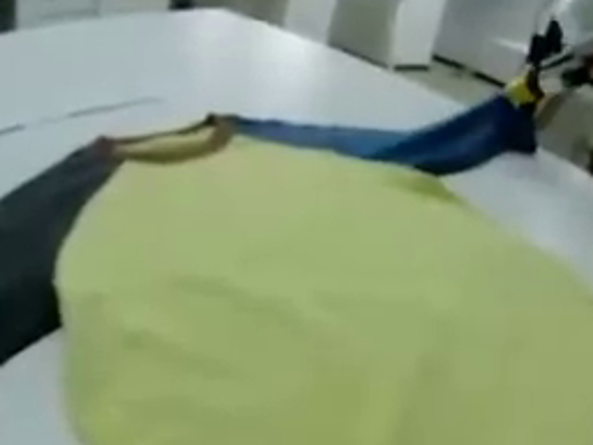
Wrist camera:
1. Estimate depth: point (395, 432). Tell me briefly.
Estimated at 21.3 cm.
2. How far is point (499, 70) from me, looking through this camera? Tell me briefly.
Somewhere near 444.0 cm.
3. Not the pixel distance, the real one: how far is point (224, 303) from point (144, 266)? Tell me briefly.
Roughly 5.8 cm in a straight line.
